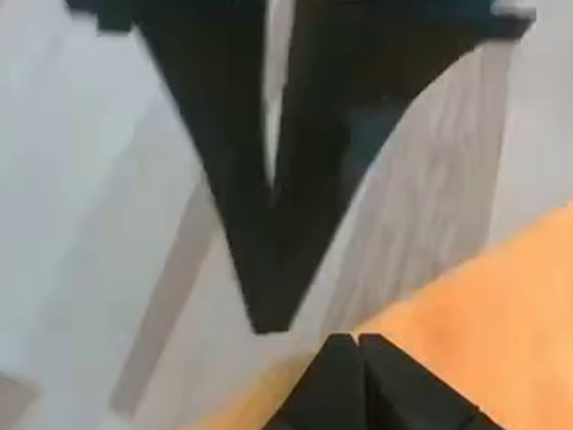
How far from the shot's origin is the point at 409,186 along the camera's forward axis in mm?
232

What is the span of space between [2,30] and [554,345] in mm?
235

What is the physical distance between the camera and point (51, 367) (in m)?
0.18

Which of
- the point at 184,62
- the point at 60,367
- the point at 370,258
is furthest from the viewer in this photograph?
the point at 370,258

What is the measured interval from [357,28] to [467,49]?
0.065ft

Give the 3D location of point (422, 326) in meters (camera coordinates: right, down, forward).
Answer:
(0.044, 0.036, 0.200)

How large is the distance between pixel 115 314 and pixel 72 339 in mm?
14

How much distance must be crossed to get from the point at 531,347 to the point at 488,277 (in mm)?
27

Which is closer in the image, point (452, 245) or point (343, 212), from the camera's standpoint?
point (343, 212)

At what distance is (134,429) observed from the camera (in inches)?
6.86

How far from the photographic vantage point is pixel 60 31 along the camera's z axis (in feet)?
0.83

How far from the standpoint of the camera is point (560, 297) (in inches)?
8.36

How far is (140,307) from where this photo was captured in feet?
0.64

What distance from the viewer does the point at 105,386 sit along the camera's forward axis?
0.590 feet

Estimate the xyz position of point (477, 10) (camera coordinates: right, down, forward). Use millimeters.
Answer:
(31, -33, 104)

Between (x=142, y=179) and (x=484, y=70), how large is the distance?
0.499 feet

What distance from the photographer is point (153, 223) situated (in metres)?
0.21

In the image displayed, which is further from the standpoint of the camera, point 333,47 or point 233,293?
point 233,293

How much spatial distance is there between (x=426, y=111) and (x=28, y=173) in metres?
0.15

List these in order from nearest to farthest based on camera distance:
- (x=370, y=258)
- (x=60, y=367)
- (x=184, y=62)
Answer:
(x=184, y=62)
(x=60, y=367)
(x=370, y=258)

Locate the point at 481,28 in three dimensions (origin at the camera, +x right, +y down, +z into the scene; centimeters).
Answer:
(3.3, -3.1, 10.6)

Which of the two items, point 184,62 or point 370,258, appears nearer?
point 184,62

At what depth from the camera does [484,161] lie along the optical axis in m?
0.24
